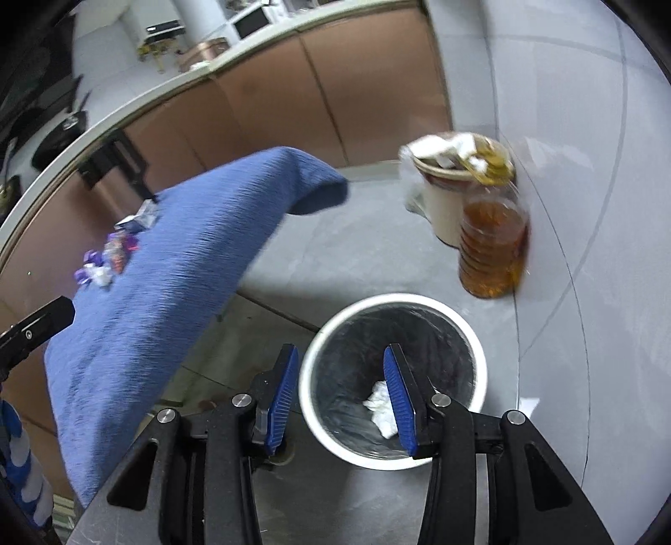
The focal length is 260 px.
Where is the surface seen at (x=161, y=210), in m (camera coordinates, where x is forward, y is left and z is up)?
(0.426, 0.369, 0.154)

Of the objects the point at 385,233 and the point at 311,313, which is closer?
the point at 311,313

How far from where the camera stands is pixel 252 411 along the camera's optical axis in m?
0.074

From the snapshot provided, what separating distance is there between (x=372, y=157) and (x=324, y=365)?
90.5 centimetres

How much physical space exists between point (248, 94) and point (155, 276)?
39.66 inches

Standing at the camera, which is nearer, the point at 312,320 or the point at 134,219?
the point at 134,219

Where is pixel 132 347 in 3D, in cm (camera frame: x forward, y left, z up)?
(18.3, 20.0, -6.0)

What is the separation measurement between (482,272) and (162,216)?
69.8 centimetres

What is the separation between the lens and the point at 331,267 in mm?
835

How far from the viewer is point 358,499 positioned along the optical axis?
402 millimetres

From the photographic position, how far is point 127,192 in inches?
17.01

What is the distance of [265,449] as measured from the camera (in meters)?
0.063

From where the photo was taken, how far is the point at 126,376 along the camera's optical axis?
167mm

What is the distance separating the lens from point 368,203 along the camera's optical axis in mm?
993

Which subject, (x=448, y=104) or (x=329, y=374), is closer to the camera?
(x=329, y=374)

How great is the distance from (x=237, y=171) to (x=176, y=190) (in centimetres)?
25.1

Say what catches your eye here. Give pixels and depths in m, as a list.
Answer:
- white bin (476, 365): 0.277 m

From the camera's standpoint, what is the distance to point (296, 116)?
2.934 ft
